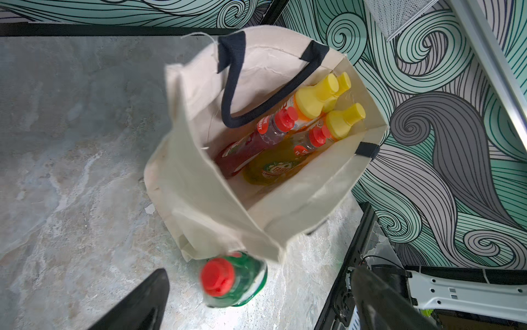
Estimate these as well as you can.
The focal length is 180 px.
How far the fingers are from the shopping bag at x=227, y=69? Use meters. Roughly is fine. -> 0.17m
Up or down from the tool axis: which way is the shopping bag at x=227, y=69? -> up
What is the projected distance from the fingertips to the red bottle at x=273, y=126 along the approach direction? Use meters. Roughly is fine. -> 0.21m
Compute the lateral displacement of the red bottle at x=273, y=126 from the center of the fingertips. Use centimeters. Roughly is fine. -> 2cm to the right
